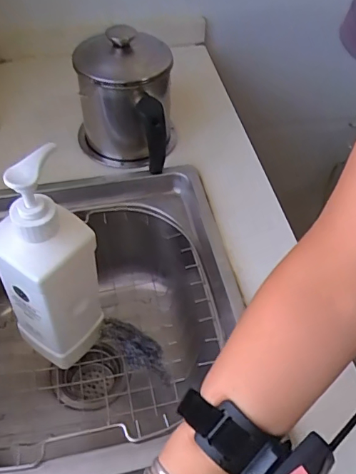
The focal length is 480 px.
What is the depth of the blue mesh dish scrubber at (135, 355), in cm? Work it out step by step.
Opposite edges: (101, 330), (170, 376)
True size ≈ 10.3 cm
Size in the image = √((170 - 101)² + (376 - 330)²) = 83 px
Distance from the camera = focal length · true size / size in the image = 480 · 10.3 / 83 = 59.6 cm
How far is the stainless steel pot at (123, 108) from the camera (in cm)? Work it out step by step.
Opposite edges: (122, 24), (122, 163)
True size ≈ 17.7 cm
Size in the image = 163 - 24 = 139 px
Distance from the camera = focal length · true size / size in the image = 480 · 17.7 / 139 = 61.1 cm
